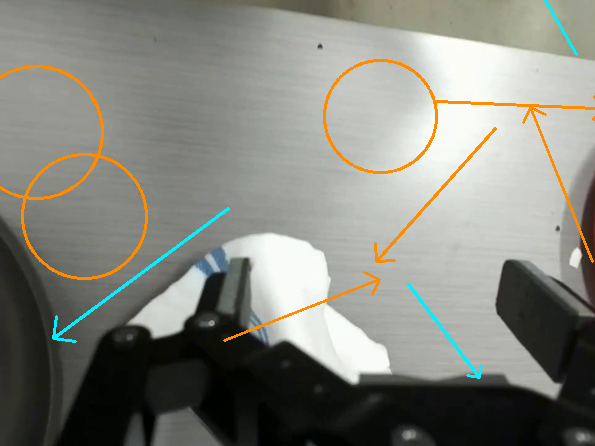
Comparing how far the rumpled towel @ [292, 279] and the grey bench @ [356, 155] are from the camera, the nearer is the rumpled towel.
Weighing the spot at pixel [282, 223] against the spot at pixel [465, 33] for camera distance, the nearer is the spot at pixel [282, 223].
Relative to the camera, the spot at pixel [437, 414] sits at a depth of 8.8 cm.
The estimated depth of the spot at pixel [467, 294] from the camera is 37.5 cm.
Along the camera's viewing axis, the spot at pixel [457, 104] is 38.1 cm out.
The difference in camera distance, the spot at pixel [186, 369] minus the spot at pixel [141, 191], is -21.4 cm.
